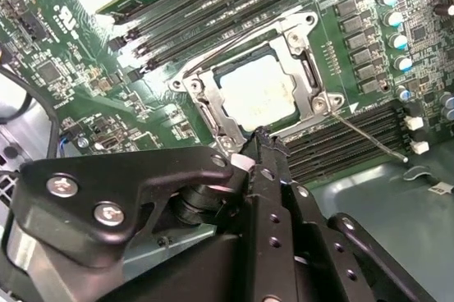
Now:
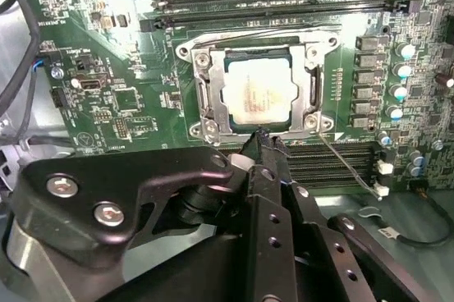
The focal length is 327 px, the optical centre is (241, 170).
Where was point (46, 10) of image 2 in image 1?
[56, 94]
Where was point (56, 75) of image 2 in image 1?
[82, 144]
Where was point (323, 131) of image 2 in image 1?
[336, 109]
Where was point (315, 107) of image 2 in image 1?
[318, 88]
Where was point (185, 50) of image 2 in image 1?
[177, 82]
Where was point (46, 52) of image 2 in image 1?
[68, 129]
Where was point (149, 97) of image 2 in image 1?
[164, 135]
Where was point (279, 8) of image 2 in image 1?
[245, 11]
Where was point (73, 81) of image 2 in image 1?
[96, 145]
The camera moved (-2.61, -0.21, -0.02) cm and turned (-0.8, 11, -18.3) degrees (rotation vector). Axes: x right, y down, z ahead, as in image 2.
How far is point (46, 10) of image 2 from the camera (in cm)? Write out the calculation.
In image 1: (56, 94)
Lens distortion: small
Without the rotation = (56, 94) rotated by (0.8, -11, 18.3) degrees = (3, 6)
Shift in x = 3 - 46 = -43 px
Pixels from centre = 3 - 241 = -238 px
Depth = (focal length * move right - pixels from centre * move ahead) / shift = (327 * (-2.61) - (-238) * (-0.02)) / (-43) = (-853.47 - 4.76) / (-43) = -858.23 / (-43) = 20.0 cm
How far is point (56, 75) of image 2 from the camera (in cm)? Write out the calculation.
In image 1: (82, 144)
Lens distortion: small
Without the rotation = (82, 144) rotated by (0.8, -11, 18.3) degrees = (16, 71)
Shift in x = 16 - 56 = -40 px
Pixels from centre = 16 - 241 = -225 px
Depth = (focal length * move right - pixels from centre * move ahead) / shift = (327 * (-2.61) - (-225) * (-0.02)) / (-40) = (-853.47 - 4.5) / (-40) = -857.97 / (-40) = 21.4 cm
